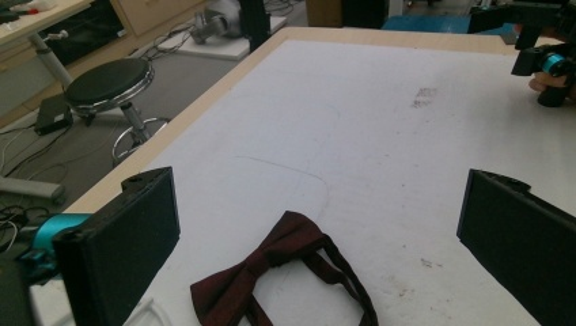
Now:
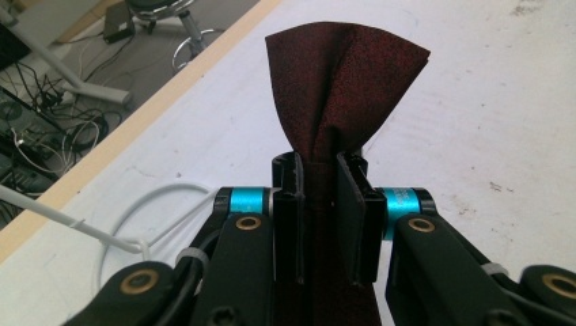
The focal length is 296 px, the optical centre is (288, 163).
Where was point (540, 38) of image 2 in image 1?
[436, 126]
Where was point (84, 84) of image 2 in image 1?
[4, 180]
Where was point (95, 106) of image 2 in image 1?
[16, 203]
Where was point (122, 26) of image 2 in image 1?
[58, 117]
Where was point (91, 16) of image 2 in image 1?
[23, 109]
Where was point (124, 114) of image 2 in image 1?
[52, 209]
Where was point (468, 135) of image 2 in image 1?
[395, 214]
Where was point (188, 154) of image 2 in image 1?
hidden
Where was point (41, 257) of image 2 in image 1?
out of view
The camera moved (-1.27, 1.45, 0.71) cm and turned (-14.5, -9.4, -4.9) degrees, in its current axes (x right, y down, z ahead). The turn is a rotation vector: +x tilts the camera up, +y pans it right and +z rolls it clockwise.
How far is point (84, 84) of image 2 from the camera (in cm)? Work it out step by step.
In image 1: (4, 180)
Lens distortion: small
With the camera's turn undone = (4, 180) rotated by (14.5, 9.4, 4.9) degrees = (82, 87)
Parallax in y = 87 - 84 = 3 px, too small to triangulate
Depth by eye ≈ 156.9 cm
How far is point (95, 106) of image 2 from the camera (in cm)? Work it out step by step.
In image 1: (16, 203)
Lens distortion: small
With the camera's turn undone = (16, 203) rotated by (14.5, 9.4, 4.9) degrees = (94, 108)
Parallax in y = 108 - 106 = 2 px, too small to triangulate
Depth by eye ≈ 154.3 cm
